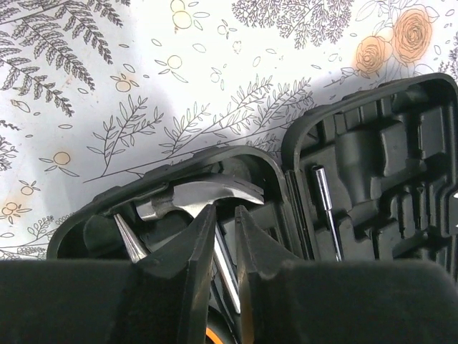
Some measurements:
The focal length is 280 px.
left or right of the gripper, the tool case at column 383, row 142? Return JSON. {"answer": "right"}
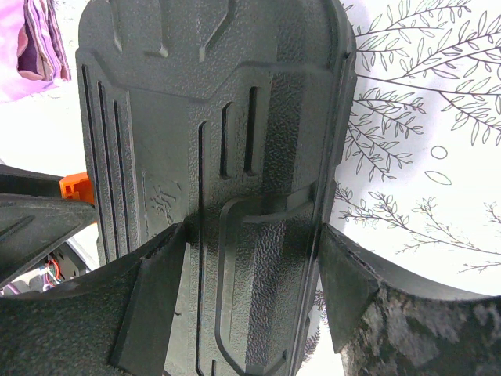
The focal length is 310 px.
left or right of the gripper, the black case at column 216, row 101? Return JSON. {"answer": "left"}
